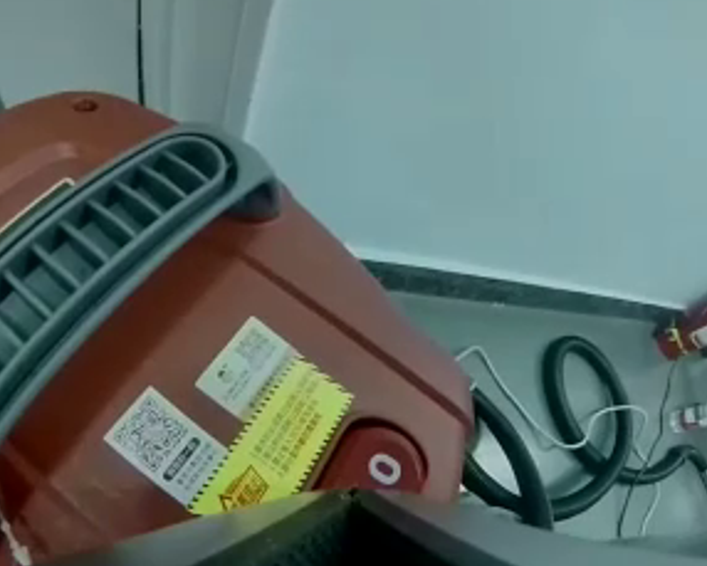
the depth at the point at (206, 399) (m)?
Roughly 0.105 m.

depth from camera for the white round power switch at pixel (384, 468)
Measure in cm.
Roughly 11.7 cm.

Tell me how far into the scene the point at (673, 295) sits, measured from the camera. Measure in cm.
Roughly 84.7 cm.

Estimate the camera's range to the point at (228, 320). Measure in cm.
Roughly 11.9 cm.

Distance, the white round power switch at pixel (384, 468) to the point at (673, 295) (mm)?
Roughly 1137 mm.

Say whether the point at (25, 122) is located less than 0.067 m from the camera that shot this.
No.

